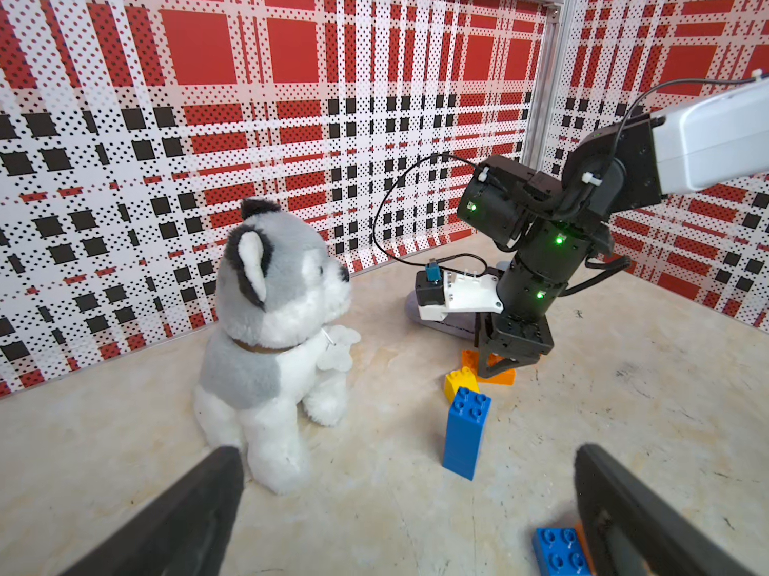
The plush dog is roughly 12.9 centimetres across.
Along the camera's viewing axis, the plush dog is 30.7 centimetres out.
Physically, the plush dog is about 22.3 centimetres in length.
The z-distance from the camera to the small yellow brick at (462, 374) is 40.9 centimetres.
